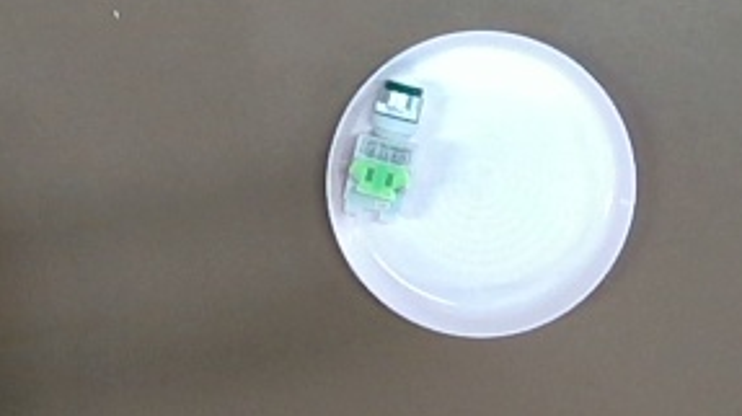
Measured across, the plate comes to 185 millimetres.
